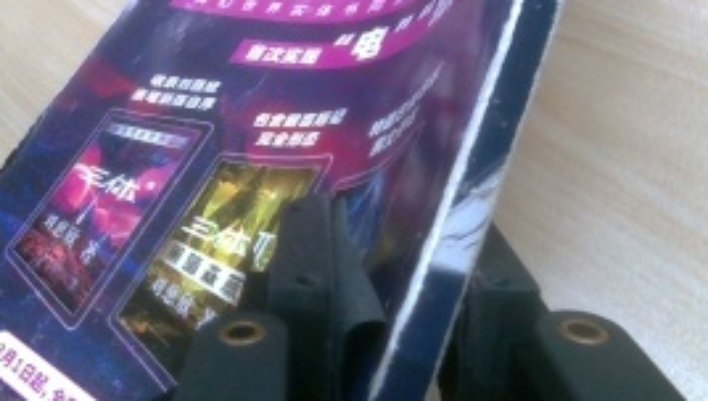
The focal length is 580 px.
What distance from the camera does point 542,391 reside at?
65 mm

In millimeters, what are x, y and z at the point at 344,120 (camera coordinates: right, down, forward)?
(-3, -22, 157)

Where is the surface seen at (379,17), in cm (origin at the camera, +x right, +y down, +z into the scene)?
(0.7, -5.5, 17.3)

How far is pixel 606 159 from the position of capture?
14.2 cm

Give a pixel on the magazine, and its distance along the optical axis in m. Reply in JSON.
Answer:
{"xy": [202, 149], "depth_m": 0.167}

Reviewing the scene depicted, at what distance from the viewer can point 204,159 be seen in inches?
6.51

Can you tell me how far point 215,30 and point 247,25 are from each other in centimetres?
1.2

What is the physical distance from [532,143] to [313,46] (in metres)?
0.07

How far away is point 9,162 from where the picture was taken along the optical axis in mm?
188

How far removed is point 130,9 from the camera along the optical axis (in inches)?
8.39

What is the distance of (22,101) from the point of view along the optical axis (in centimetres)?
21.2

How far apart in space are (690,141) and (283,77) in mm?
109

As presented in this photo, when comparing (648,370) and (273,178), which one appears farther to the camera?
(273,178)

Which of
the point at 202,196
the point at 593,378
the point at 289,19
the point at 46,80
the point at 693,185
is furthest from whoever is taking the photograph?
the point at 46,80

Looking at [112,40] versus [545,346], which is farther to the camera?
[112,40]

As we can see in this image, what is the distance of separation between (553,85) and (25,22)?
0.21 m

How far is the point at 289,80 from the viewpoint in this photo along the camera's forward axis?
172 millimetres

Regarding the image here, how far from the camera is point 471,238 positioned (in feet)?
0.23
